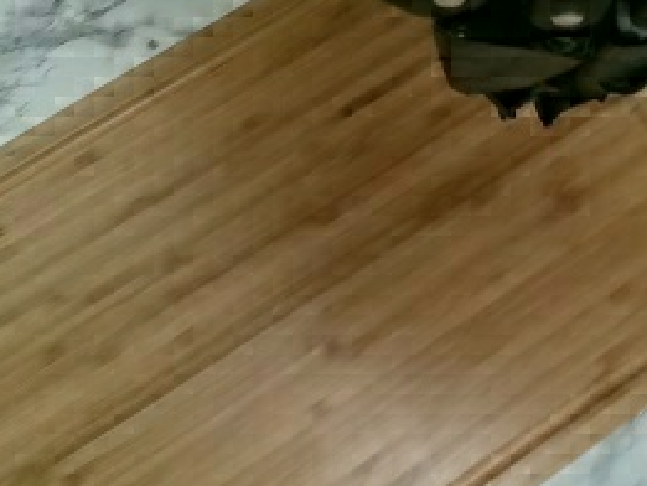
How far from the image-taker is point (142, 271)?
40.1 centimetres

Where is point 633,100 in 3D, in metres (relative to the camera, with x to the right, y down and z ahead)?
(0.166, -0.077, 0.398)

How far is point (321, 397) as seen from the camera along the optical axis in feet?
1.238

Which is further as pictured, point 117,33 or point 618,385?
point 117,33

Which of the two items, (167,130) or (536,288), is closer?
(536,288)

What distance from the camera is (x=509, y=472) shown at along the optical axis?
36.6 cm

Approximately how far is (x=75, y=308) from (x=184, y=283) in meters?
0.056

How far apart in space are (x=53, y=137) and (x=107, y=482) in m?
0.184

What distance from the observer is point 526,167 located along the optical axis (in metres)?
0.396

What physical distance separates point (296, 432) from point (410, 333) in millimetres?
74

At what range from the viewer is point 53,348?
0.396 meters

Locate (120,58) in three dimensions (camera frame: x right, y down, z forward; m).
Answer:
(-0.115, -0.105, 0.448)

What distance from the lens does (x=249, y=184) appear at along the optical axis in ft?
1.335

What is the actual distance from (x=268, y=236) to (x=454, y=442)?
0.140 meters

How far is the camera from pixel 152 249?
404mm

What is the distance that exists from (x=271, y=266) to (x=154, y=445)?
0.103 metres

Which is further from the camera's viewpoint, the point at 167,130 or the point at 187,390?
the point at 167,130

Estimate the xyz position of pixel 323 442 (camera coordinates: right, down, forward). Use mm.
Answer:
(0, 97, 373)

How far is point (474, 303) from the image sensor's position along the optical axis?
0.382 metres

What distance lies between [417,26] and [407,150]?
0.072 metres

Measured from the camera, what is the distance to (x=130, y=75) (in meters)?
0.434
